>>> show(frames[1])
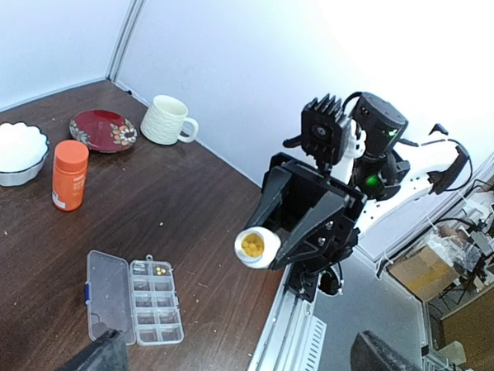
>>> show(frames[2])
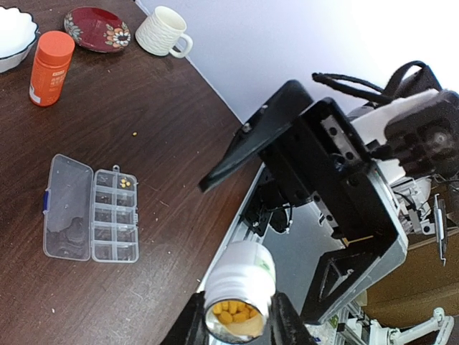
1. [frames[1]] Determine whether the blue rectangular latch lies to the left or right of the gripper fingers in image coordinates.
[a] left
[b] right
a
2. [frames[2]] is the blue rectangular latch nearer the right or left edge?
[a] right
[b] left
b
